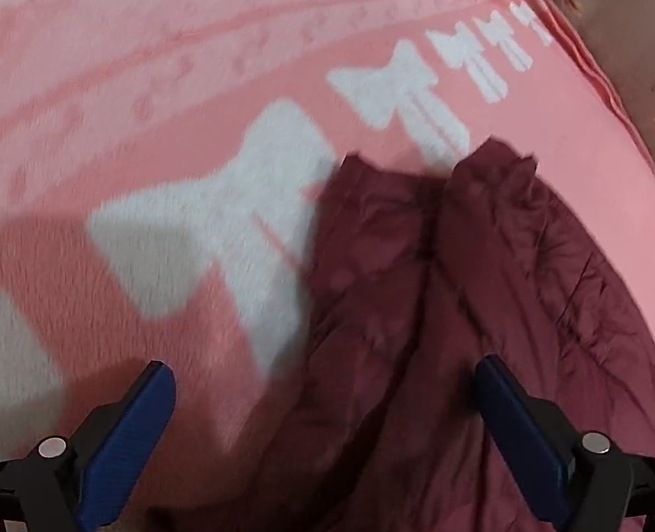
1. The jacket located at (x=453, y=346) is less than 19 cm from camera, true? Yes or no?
yes
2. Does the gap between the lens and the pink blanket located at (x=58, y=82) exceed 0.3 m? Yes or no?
no
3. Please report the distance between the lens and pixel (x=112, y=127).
Roughly 13.4 cm.
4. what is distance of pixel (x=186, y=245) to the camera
13.4 cm from the camera.
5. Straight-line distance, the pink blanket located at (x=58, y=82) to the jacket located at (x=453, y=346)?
It comes to 18.1 cm.
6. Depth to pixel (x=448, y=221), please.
15.9 cm from the camera.
